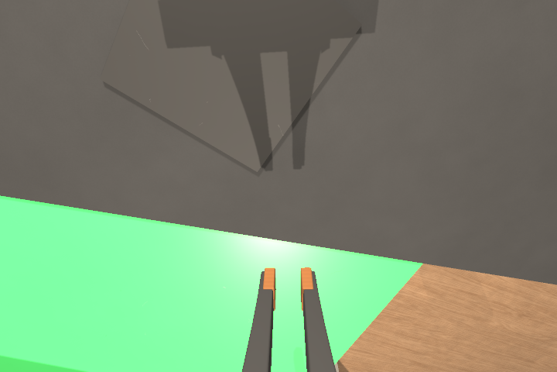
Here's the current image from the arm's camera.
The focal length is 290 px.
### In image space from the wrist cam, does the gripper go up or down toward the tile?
Up

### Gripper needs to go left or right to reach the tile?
Left

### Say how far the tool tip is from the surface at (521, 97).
18.0cm

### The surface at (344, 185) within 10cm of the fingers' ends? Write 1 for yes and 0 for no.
1

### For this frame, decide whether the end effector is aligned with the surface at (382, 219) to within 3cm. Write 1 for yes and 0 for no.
0

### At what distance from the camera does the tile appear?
16.1cm

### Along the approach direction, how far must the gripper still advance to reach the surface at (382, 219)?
6.9cm

